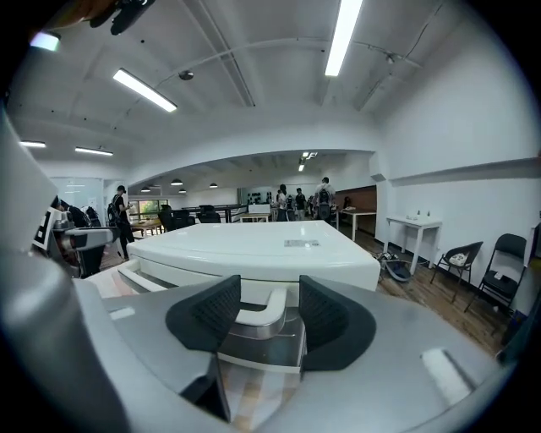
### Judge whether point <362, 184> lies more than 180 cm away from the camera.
Yes.

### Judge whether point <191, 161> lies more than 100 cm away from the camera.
Yes.

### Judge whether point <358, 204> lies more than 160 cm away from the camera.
Yes.

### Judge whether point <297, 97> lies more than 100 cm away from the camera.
Yes.

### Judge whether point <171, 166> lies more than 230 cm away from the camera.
Yes.

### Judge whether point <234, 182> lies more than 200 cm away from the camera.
Yes.

